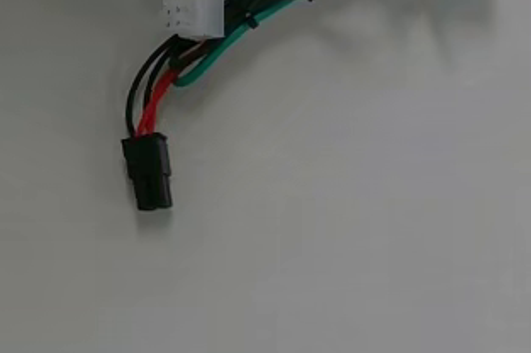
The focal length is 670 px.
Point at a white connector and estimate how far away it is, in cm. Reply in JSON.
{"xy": [197, 16], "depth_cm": 21.9}
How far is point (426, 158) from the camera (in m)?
0.235
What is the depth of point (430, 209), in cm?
23.1
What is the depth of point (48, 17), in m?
0.258
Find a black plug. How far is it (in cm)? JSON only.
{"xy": [150, 167], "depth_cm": 23.1}
